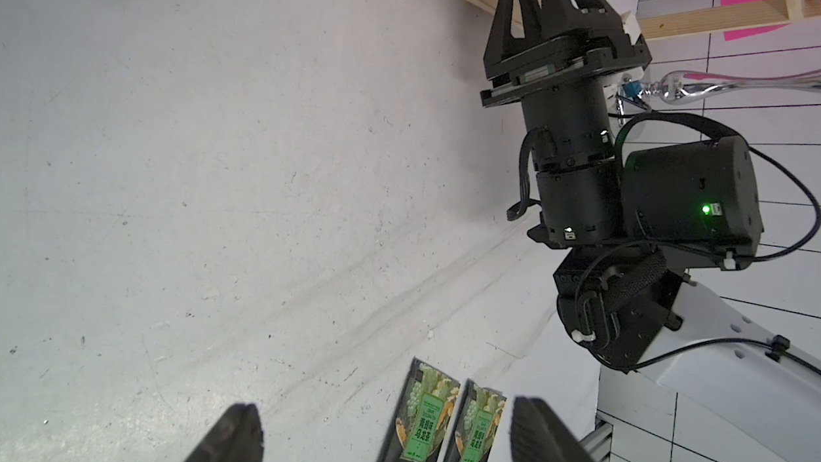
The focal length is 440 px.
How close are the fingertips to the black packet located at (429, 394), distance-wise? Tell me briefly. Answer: 0.313 metres, roughly.
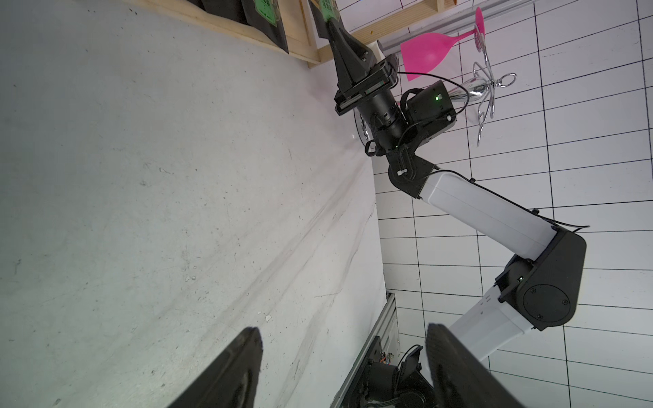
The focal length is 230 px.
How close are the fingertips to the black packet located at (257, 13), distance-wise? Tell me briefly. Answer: 0.303 metres, roughly.
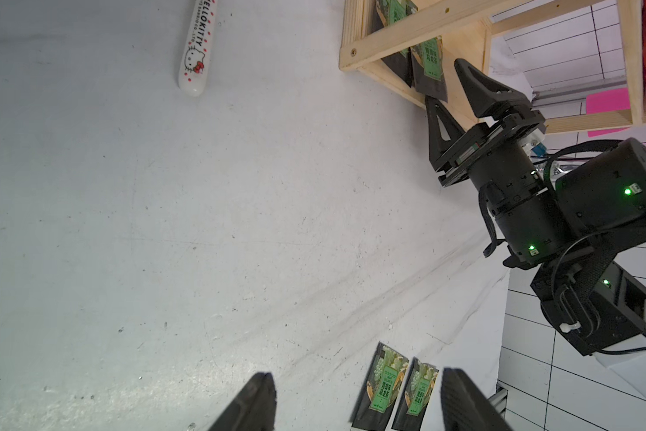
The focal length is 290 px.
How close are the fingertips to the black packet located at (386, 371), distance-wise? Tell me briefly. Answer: 0.316 metres, roughly.
